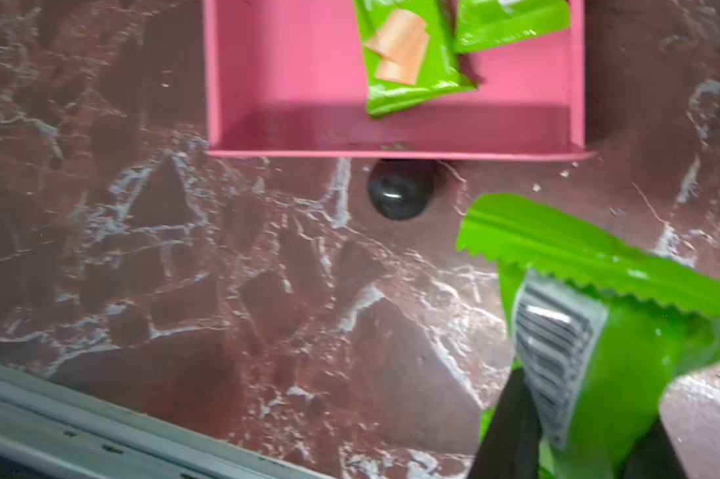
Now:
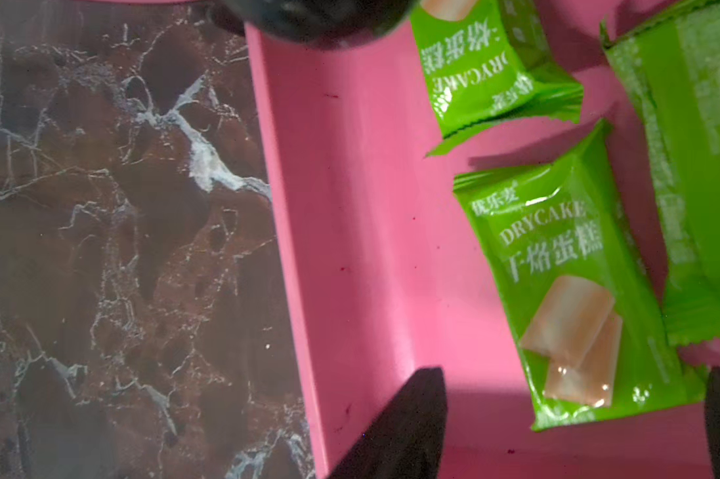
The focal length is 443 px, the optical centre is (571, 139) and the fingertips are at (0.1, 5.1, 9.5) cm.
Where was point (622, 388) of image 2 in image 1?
[423, 78]
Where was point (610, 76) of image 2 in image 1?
out of view
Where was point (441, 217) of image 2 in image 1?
out of view
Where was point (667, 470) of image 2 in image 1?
[444, 134]
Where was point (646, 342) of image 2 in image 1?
[440, 49]
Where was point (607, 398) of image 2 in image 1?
[413, 81]
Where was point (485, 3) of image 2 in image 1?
out of view
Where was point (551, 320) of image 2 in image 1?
[386, 34]
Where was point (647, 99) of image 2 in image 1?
out of view
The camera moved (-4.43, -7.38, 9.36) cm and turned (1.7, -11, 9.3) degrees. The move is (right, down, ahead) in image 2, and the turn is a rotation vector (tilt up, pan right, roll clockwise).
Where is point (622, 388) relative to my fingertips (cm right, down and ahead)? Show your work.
Match in image 1: (423, 78)
Lens distortion: small
Without the rotation = (423, 78) rotated by (-1.7, 11, -9.3) degrees = (506, 111)
Disparity in y = 111 - 388 = -277 px
Pixels from centre = 111 - 139 = -28 px
Depth = (focal length * move down - pixels from centre * move ahead) / disparity = (443 * (-7.38) - (-28) * 9.36) / (-277) = (-3269.34 - (-262.08)) / (-277) = -3007.26 / (-277) = 10.9 cm
Right of the camera ~ 1.3 cm
Down from the camera ~ 5.7 cm
From the fingertips = (right, down, depth) - fingertips = (1.3, 5.7, 10.9) - (0.1, 5.1, 9.5) = (1.2, 0.6, 1.4) cm
Would the fingertips close on that exact spot? maybe
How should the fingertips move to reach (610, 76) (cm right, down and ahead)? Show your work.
Match in image 1: out of view, so can't triangulate
Depth by eye ~ 13.0 cm
Right of the camera ~ 1.1 cm
Down from the camera ~ -1.7 cm
From the fingertips = (right, down, depth) - fingertips = (1.1, -1.7, 13.0) - (0.1, 5.1, 9.5) = (1.0, -6.8, 3.5) cm
Would the fingertips close on that exact spot? no
